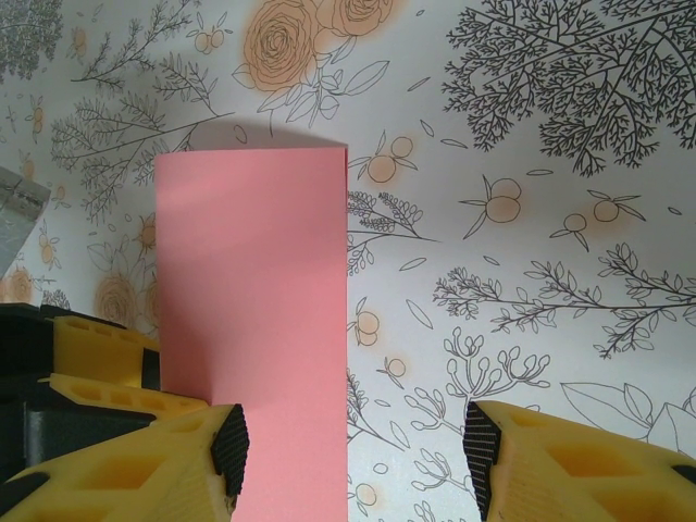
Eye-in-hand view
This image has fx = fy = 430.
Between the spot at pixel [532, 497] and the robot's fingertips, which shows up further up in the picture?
the robot's fingertips
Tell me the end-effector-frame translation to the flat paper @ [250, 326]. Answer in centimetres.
4.2 left; 2.7 down; 7.8 forward
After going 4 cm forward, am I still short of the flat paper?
yep
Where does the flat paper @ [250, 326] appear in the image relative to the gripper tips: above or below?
above
